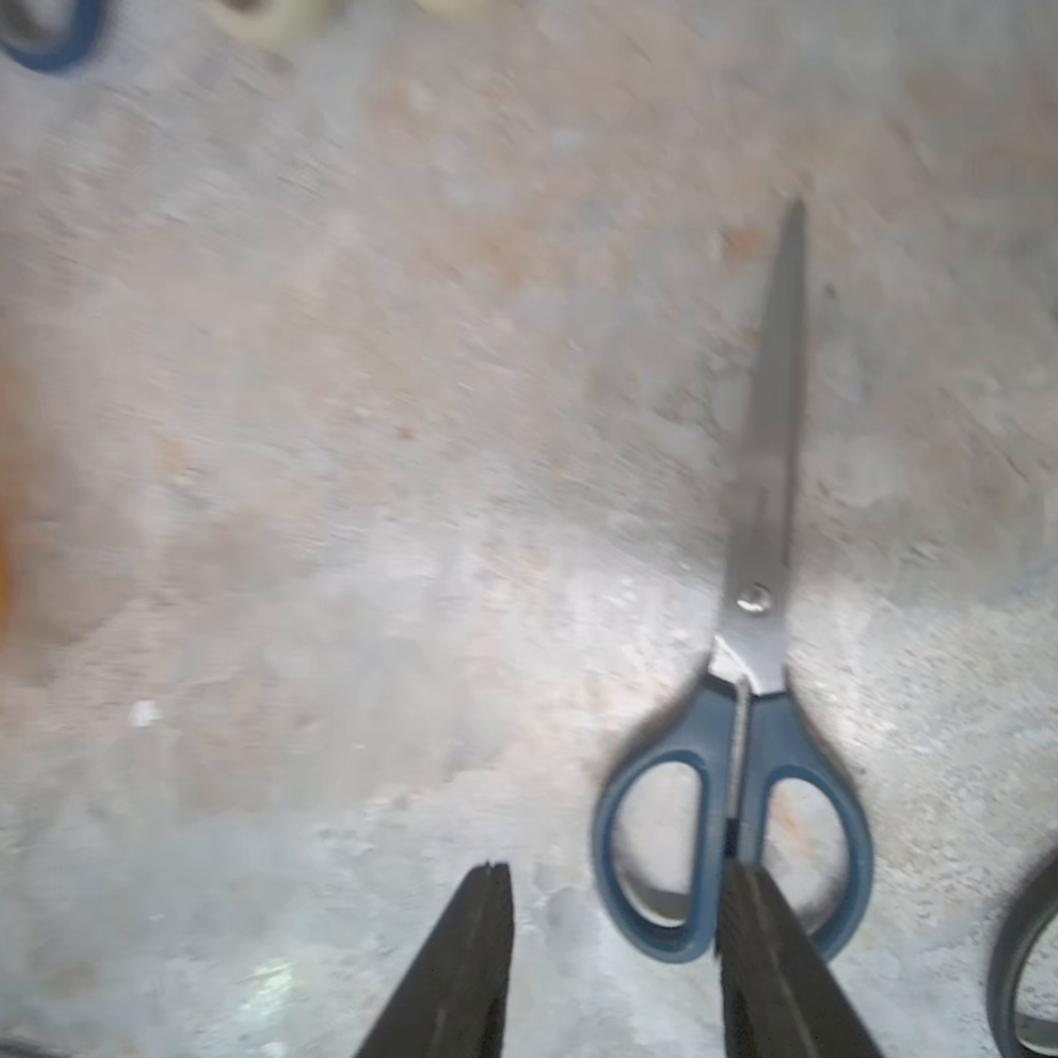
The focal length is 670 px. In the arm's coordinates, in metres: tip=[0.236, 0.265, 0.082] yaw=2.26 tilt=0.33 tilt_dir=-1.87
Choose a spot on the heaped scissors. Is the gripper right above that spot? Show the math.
Heaped scissors: pixel (739, 768)
Where the gripper would land: (679, 665)
Gap right in the picture ≈ 0.015 m
Gap up in the picture ≈ -0.021 m
Picture right, in the arm's axes = (cos(yaw), sin(yaw)) = (cos(2.26), sin(2.26)) = (-0.636, 0.772)
Picture up, in the arm's axes = (-sin(yaw), cos(yaw)) = (-0.772, -0.636)
Move = gap right · picture right + gap up · picture up = 0.015 · (-0.636, 0.772) + (-0.021) · (-0.772, -0.636) = (0.007, 0.025) m
New position = tip + move = (0.236, 0.265) + (0.007, 0.025) = (0.243, 0.290) m
Length of the move = √(0.007² + 0.025²) = 0.026 m
Lined up (within 0.02 m)? 0.026 ≥ 0.02, so no
